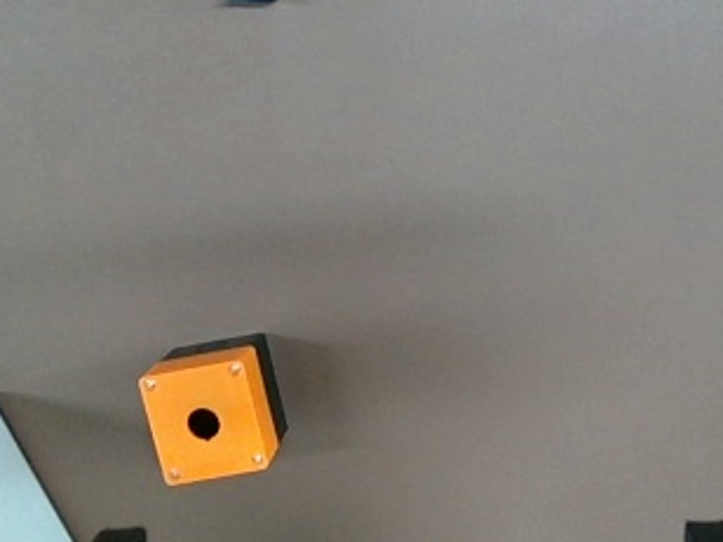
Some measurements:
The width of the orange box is 84 mm.
